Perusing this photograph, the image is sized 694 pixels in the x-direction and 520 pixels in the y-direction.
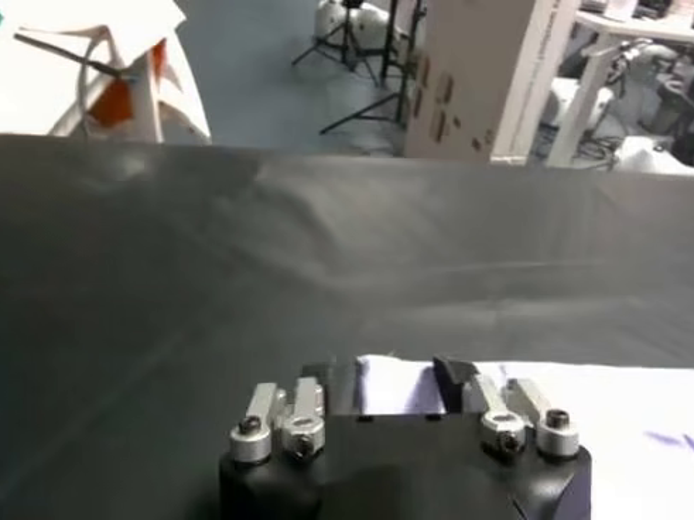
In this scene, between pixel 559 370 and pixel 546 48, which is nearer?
pixel 559 370

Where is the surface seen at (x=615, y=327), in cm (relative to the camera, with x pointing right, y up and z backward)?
(16.7, -4.2, -27.9)

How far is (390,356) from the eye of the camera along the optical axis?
243 mm

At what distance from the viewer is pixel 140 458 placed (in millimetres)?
192

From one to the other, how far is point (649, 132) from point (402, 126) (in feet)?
5.408

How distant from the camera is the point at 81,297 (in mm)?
254

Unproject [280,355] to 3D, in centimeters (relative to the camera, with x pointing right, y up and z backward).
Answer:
(-3.3, -4.8, -23.8)

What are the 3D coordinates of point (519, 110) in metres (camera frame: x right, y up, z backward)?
(0.435, 0.375, -1.145)

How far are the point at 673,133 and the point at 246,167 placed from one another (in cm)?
230.7

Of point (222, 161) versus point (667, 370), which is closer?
point (667, 370)

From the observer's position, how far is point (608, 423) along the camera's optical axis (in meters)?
0.224

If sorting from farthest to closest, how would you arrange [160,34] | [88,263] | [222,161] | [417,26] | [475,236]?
[417,26], [160,34], [222,161], [475,236], [88,263]

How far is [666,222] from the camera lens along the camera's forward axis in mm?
384

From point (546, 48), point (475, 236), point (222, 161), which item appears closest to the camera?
point (475, 236)

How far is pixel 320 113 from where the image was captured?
248.7 centimetres

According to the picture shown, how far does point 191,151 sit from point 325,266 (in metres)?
0.170

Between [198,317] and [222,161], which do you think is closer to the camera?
[198,317]

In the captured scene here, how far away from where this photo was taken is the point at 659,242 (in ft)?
1.178

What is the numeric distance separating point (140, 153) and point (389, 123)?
2249 mm

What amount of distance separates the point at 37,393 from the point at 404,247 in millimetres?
217

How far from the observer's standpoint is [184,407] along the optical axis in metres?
0.211

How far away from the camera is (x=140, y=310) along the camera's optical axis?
25.2 centimetres

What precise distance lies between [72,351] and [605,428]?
0.262 m
